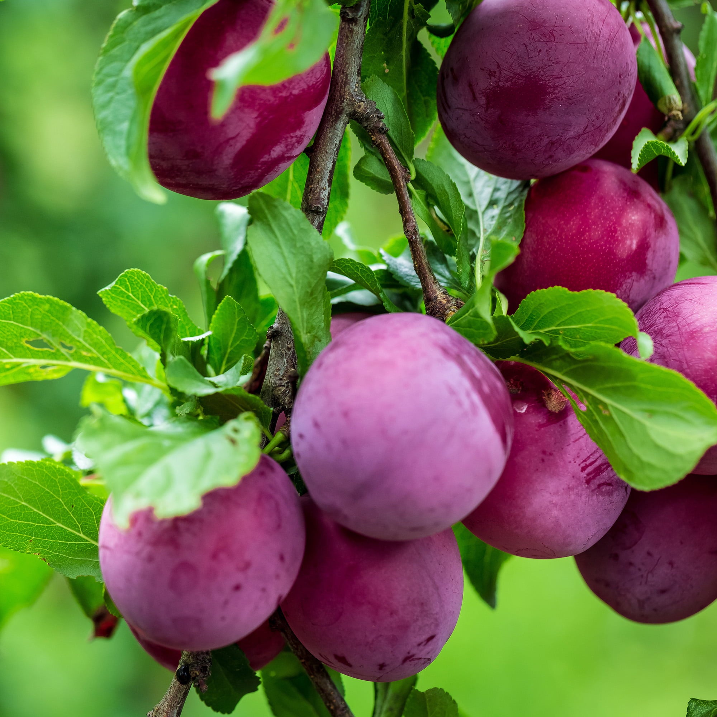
the green leaf at pixel x=167, y=461 depth from viewpoint: 21.5 centimeters.
range to the plum at pixel x=401, y=427: 22.0 centimeters.
farther of the surface at x=48, y=514 and the surface at x=413, y=382: The surface at x=48, y=514.
depth at the surface at x=299, y=286: 26.1 centimeters.
